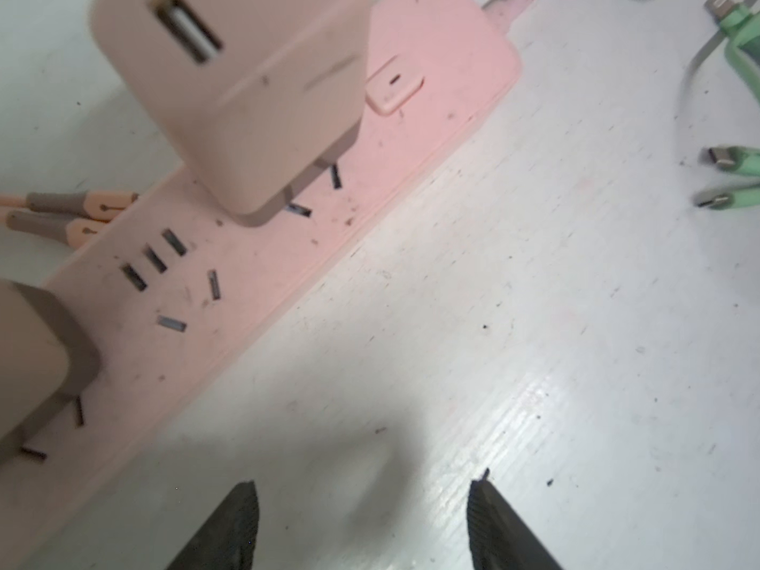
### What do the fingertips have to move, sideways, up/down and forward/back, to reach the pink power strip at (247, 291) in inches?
Left by 1.2 inches, up by 1.8 inches and forward by 0.9 inches.

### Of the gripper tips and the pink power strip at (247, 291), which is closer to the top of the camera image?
The pink power strip at (247, 291).

